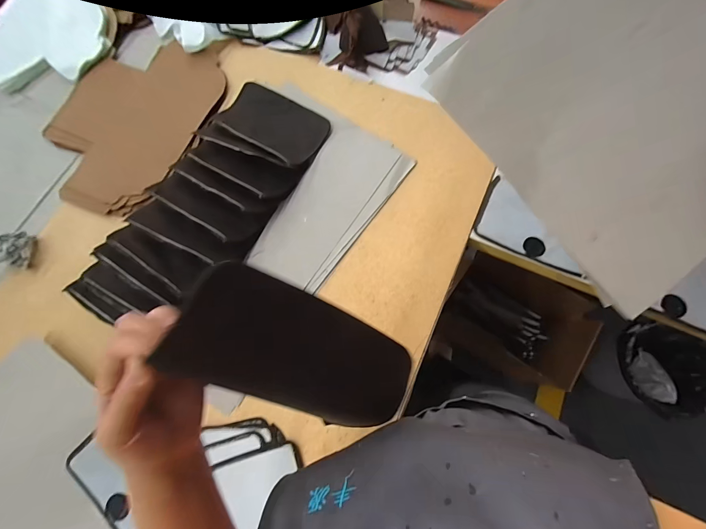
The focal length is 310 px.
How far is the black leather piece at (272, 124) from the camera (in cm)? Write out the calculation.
Endpoints: (235, 99), (319, 149)
Physical size ≈ 20.4 cm
Size in pixels = √((319 - 235)² + (149 - 99)²) = 98 px
Distance = focal length × physical size / size in pixels = 310 × 20.4 / 98 = 64.5 cm
